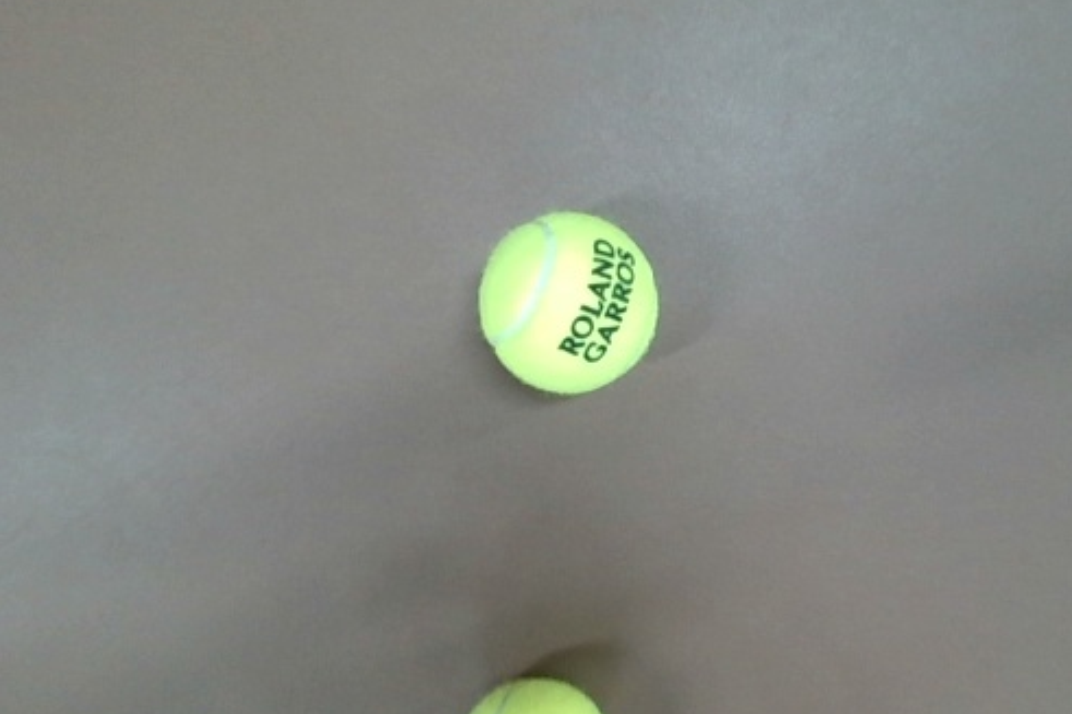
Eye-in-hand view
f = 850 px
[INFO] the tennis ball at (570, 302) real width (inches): 2.6
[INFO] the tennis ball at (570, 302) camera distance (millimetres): 298
